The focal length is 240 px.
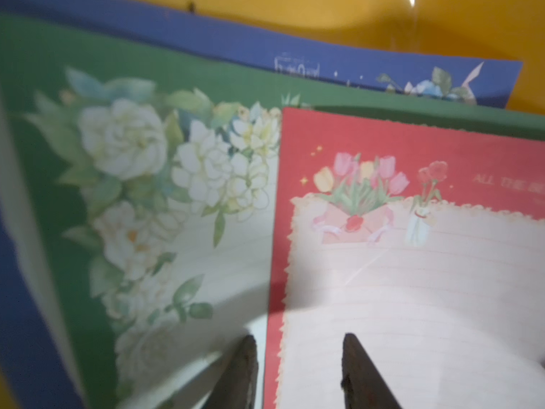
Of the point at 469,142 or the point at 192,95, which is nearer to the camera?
the point at 192,95

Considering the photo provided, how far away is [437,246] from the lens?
0.306ft

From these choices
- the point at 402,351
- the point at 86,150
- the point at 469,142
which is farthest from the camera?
the point at 402,351

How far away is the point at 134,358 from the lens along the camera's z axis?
2.72 inches

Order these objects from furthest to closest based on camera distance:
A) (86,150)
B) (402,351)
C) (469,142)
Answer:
1. (402,351)
2. (469,142)
3. (86,150)

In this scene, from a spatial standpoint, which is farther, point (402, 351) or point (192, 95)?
point (402, 351)

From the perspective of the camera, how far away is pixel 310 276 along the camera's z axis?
0.09 meters

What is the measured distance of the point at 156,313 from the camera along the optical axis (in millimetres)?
69

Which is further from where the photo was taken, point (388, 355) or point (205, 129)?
point (388, 355)

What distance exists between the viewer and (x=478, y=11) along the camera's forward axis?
8.5 centimetres

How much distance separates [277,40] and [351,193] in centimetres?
5.1

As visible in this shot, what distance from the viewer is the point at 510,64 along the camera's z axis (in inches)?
3.24

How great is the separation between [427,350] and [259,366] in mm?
80

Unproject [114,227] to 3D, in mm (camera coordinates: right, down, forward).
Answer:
(-35, 5, 59)

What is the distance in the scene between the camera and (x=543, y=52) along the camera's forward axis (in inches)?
3.02

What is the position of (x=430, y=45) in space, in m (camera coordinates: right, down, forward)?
(0.068, -0.065, 0.098)

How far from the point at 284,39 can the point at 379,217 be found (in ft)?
0.21

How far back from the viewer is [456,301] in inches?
3.95

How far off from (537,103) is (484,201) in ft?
0.13

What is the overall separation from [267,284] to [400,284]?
5.8 centimetres

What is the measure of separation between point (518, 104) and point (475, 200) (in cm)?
3.9

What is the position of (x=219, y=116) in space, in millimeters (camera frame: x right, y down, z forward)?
(-13, -21, 65)

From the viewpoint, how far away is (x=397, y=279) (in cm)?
9.7
